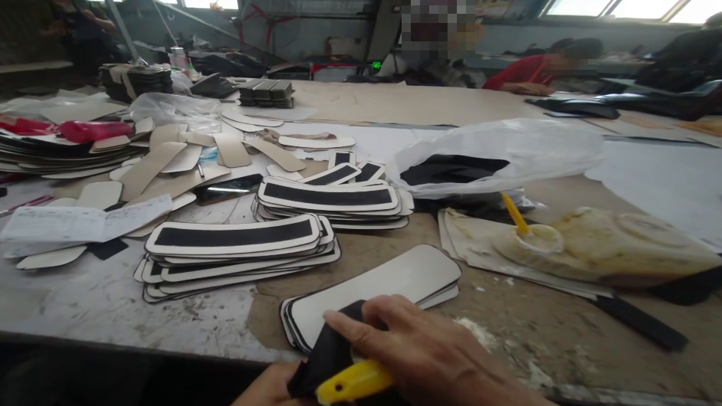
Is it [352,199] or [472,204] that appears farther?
[472,204]

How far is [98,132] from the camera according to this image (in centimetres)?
48.3

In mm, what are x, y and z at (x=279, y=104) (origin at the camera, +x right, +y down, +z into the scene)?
(-363, -602, 991)

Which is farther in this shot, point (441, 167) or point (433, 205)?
point (441, 167)

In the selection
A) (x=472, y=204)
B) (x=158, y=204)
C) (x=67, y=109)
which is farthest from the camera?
(x=67, y=109)

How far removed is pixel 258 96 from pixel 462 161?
35.27 inches

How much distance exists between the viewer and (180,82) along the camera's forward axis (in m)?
0.912

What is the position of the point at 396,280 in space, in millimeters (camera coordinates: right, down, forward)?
(43, 143, 382)

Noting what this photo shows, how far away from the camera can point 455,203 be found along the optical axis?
57.5 centimetres

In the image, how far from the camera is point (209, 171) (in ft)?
1.753

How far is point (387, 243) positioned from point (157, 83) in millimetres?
1254

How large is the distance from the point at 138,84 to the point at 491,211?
1411mm

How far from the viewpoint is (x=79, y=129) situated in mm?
431

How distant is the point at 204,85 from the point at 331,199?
1.246 m

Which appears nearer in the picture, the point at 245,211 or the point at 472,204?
the point at 245,211

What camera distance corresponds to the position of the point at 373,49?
3302 mm

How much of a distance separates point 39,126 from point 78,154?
0.835 feet

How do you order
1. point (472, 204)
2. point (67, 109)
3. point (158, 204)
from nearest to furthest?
point (158, 204) → point (472, 204) → point (67, 109)

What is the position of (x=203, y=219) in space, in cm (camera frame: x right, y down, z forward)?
(-30.6, 4.8, 42.4)

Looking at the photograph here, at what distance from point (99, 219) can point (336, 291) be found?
0.453 metres

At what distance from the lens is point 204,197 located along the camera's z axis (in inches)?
18.19

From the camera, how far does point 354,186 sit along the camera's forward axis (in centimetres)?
46.8

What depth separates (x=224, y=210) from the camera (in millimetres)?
453
